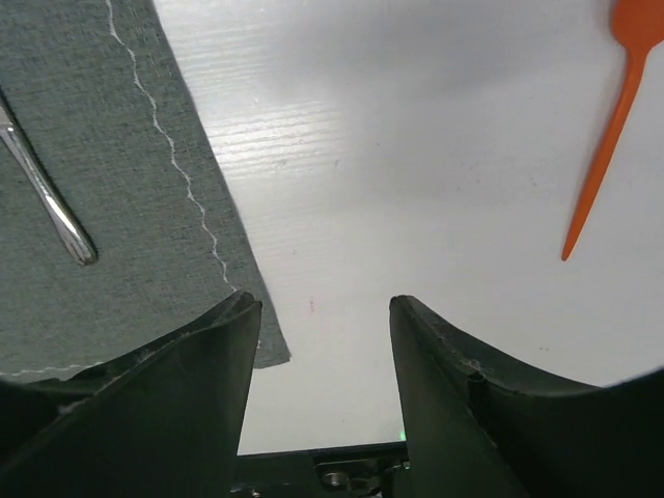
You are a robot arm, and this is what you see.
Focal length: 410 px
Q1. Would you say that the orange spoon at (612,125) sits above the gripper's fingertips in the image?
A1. Yes.

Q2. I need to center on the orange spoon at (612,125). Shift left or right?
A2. Right.

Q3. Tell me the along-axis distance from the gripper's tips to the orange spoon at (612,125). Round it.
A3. About 11 cm.

